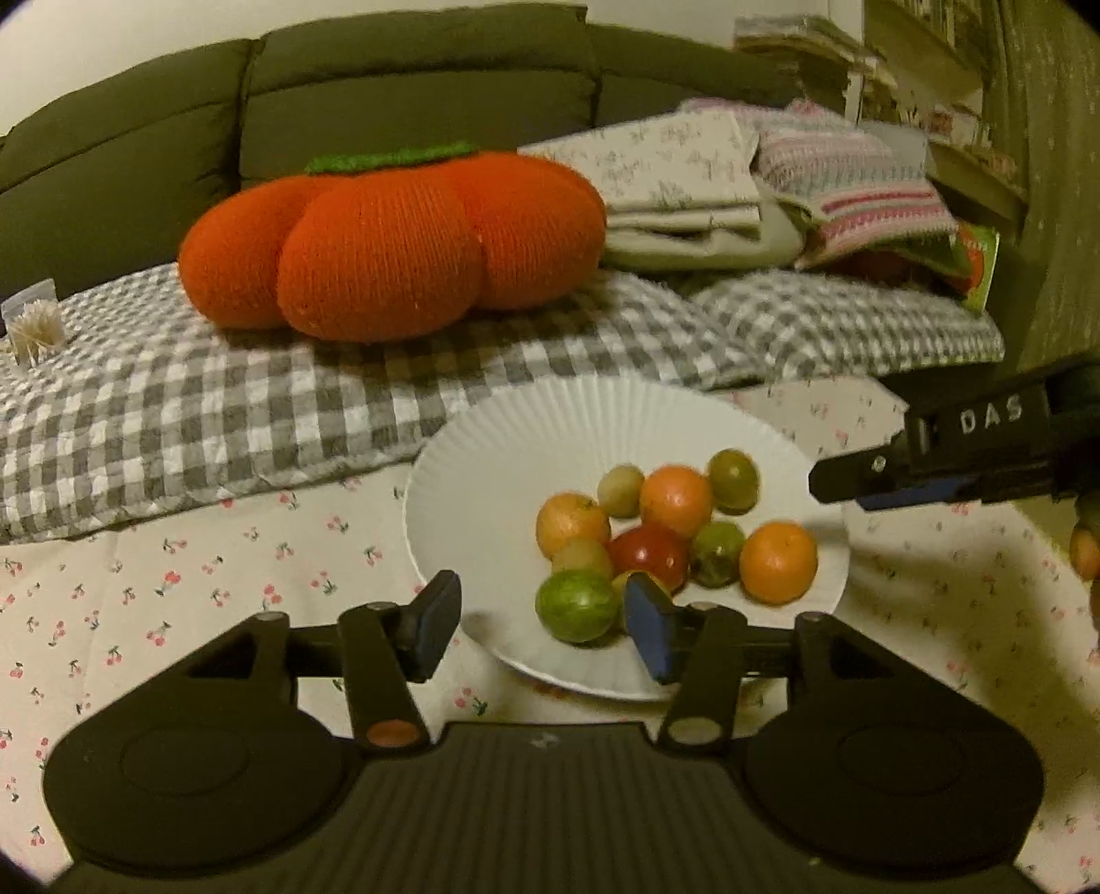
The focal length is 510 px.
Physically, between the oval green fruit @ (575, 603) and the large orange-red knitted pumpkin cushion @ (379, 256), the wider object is the large orange-red knitted pumpkin cushion.
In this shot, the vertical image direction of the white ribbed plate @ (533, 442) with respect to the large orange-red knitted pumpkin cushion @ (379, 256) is down.
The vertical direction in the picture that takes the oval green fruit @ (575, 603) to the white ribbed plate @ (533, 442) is up.
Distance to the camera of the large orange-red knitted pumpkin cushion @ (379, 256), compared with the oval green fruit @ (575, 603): farther.
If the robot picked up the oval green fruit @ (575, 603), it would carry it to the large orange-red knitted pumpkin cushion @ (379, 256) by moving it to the left in the frame.
